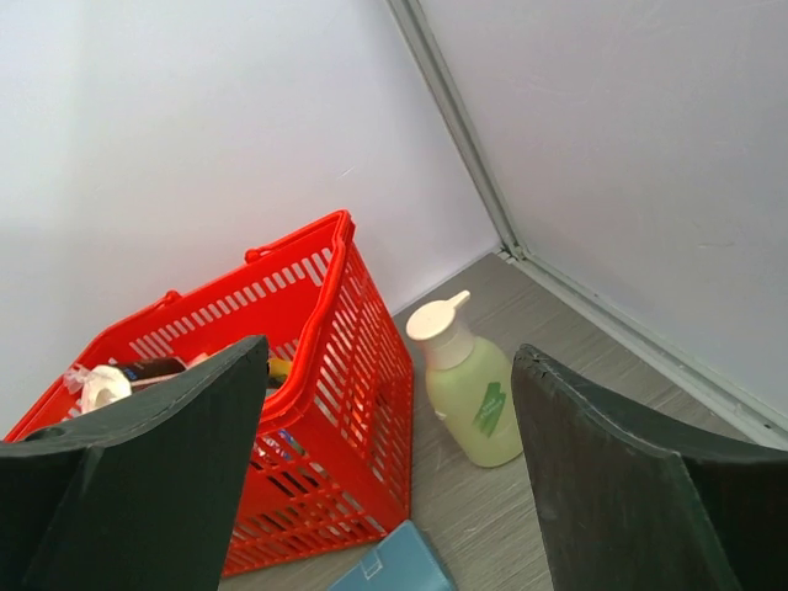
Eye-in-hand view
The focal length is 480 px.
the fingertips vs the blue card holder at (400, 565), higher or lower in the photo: higher
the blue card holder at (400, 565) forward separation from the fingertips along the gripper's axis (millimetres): 7
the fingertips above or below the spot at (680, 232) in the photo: below
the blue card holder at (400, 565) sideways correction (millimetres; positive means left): -7
